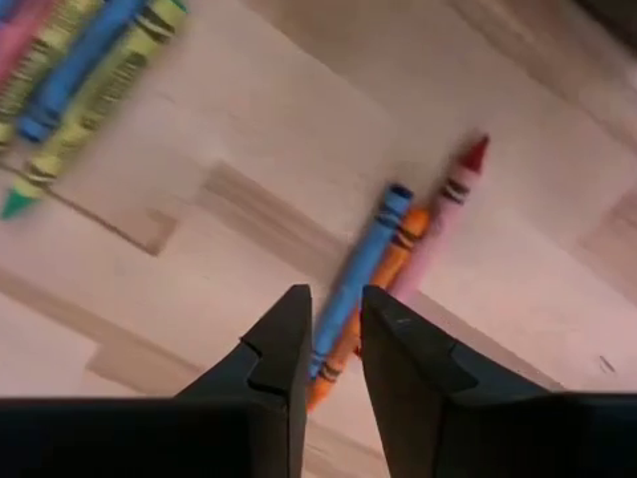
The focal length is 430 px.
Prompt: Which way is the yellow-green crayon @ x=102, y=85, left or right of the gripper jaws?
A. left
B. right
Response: A

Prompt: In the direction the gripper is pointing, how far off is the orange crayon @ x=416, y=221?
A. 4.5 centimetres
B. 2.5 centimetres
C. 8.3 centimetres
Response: A

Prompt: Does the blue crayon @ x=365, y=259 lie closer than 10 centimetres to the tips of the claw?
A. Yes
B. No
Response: A

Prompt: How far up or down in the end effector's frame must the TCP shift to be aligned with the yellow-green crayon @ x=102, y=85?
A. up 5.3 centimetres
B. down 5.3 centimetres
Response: A

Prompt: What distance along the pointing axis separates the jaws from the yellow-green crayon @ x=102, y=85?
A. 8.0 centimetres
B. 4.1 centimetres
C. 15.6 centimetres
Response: B

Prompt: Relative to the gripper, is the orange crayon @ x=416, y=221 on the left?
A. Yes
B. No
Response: B

